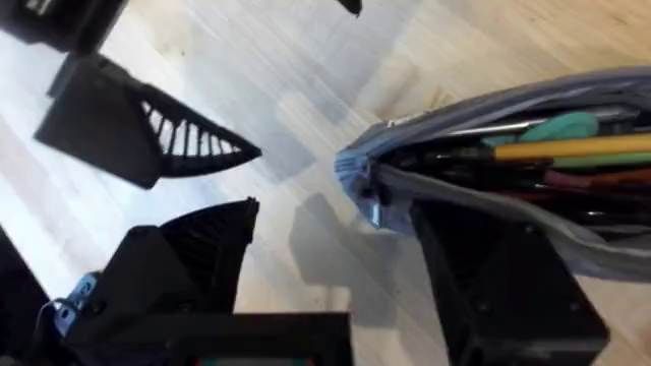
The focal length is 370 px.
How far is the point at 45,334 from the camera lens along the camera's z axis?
1.201ft

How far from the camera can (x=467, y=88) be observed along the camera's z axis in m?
0.266

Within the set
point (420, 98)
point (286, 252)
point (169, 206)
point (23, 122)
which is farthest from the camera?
point (23, 122)

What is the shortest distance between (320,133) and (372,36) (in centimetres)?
8.5

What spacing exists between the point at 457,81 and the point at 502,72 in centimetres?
3.0

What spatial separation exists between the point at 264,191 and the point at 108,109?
163 millimetres

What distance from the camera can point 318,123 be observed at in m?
0.300

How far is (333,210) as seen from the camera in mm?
295

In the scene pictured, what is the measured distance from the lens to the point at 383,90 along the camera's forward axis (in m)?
0.284

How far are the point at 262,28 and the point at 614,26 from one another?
0.254 meters

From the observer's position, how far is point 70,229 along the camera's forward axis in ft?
1.244

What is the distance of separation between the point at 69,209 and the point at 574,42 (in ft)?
1.526

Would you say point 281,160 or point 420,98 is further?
point 281,160

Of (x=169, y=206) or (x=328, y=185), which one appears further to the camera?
(x=169, y=206)

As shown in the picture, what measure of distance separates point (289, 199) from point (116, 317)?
20.3 centimetres

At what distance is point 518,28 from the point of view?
0.840 ft

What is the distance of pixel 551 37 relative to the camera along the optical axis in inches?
9.83

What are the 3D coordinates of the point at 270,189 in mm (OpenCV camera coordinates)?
(-50, 10, 312)

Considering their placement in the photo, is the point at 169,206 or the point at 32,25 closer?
the point at 32,25

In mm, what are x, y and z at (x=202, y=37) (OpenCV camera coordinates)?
(-114, -127, 336)

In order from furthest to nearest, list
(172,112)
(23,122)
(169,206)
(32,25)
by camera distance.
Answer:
(23,122)
(169,206)
(172,112)
(32,25)

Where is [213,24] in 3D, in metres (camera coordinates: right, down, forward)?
(-0.104, -0.137, 0.332)

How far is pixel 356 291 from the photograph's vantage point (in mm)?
288
